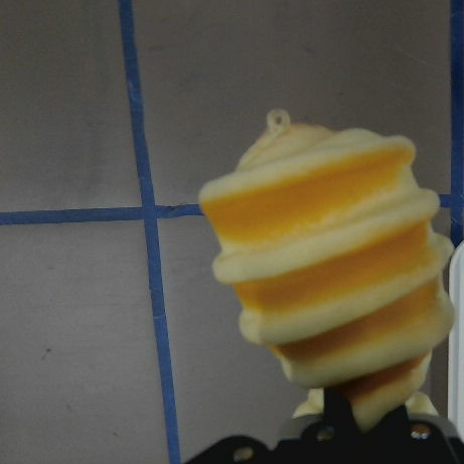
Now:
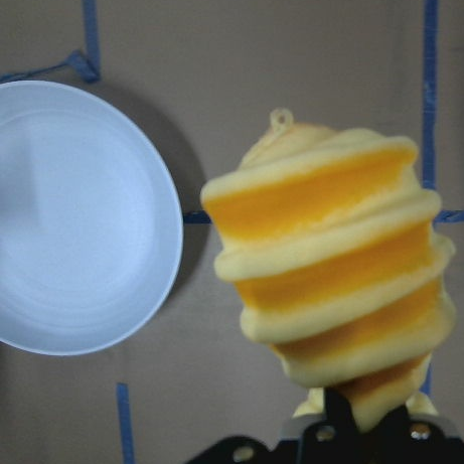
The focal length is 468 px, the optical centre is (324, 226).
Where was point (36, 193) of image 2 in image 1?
out of view
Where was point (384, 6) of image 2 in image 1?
[80, 8]
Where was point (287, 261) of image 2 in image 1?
moved
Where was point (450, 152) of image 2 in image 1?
[162, 149]
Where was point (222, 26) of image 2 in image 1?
out of view
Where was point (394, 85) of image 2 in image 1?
[98, 84]
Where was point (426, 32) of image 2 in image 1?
[123, 32]
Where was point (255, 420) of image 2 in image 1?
[6, 418]
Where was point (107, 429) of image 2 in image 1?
out of view
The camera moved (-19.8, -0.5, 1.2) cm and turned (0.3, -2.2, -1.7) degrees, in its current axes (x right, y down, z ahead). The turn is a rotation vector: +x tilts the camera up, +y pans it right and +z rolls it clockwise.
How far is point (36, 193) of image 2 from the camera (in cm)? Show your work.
Same point in image 1: out of view, so can't triangulate
Estimated depth ≈ 35.7 cm
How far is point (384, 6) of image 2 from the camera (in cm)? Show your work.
Same point in image 1: (80, 8)
Lens distortion: small
With the camera's turn undone = (80, 8) rotated by (-0.3, 2.2, 1.7) degrees = (109, 8)
Parallax in x = 109 − 384 = -275 px
Pixels from centre = 109 − 324 = -215 px
Depth = (focal length × move right − pixels from centre × move ahead) ÷ parallax = (468 × (-19.8) − (-215) × 1.2) ÷ (-275) = (-9266.4 − (-258)) ÷ (-275) = -9008.4 ÷ (-275) = 32.8 cm
